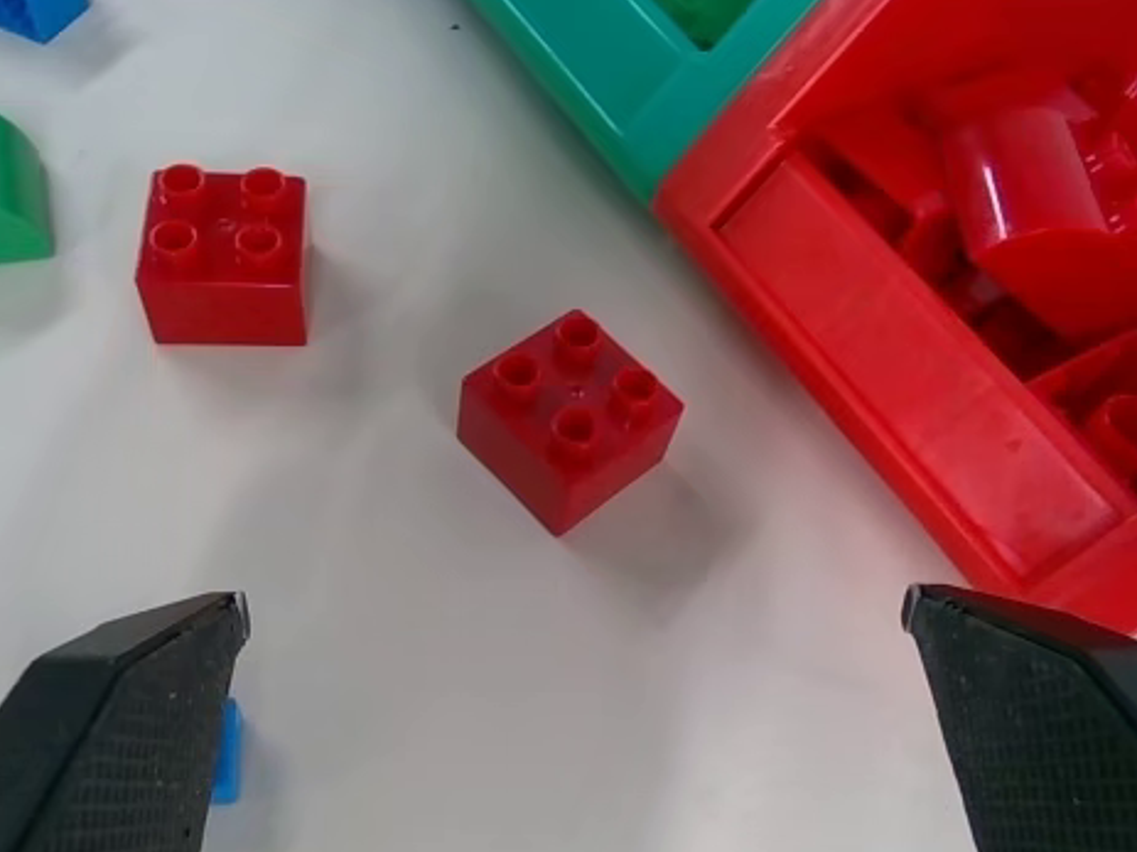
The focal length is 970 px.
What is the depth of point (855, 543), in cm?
19.5
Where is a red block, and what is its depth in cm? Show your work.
Pixel: (563, 418)
Opposite edges: (503, 354), (632, 483)
Apparent size = √((632 − 503)² + (483 − 354)²) = 182 px
Physical size ≈ 3.6 cm
Distance = focal length × physical size / apparent size = 970 × 3.6 / 182 = 19.2 cm
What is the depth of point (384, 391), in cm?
20.3
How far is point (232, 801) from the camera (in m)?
0.16
